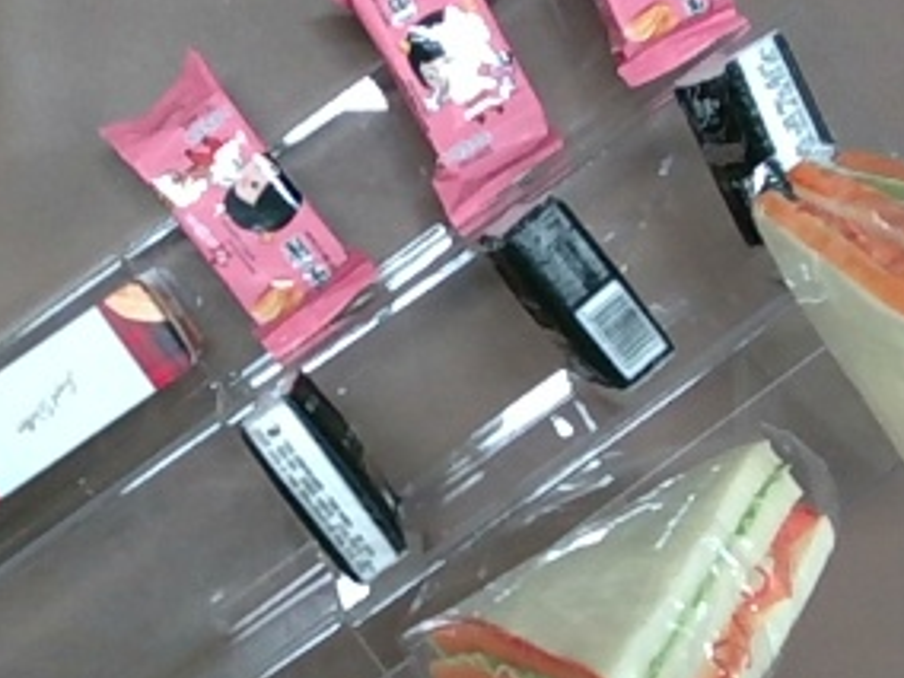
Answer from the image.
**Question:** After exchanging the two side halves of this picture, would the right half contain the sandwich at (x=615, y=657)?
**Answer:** no

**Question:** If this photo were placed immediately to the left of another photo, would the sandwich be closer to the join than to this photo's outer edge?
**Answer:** yes

